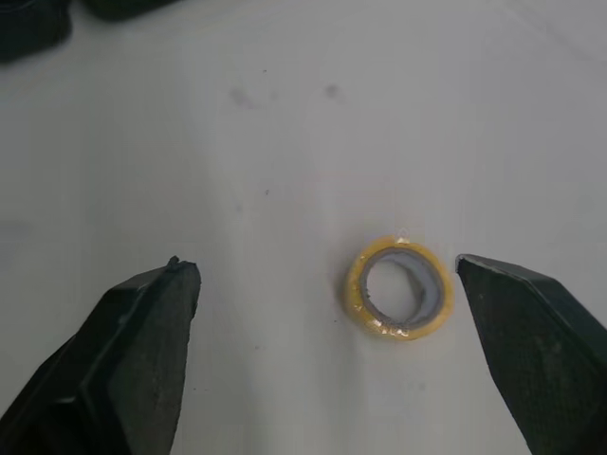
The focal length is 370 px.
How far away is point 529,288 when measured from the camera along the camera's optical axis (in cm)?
7.0

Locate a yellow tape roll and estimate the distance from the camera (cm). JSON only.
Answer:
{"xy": [395, 330], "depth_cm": 15.7}

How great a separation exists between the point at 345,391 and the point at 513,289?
104 mm

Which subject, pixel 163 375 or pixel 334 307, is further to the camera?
pixel 334 307

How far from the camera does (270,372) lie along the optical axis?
158 millimetres

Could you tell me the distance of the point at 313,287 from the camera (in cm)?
17.3

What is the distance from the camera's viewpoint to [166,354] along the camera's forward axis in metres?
0.075

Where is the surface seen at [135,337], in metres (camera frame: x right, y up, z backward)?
(-0.028, -0.018, -0.062)

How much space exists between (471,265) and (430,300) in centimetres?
7.7

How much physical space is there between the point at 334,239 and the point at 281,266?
1.15 inches

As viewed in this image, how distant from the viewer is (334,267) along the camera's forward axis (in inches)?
6.99

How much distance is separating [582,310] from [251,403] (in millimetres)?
125

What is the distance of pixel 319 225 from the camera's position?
185 millimetres

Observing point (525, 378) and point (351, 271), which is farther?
point (351, 271)

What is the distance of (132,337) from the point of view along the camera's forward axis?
62 millimetres

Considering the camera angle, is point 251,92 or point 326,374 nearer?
point 326,374

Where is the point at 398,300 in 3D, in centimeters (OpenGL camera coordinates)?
(4.4, -3.3, -17.3)

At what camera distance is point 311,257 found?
7.03 inches
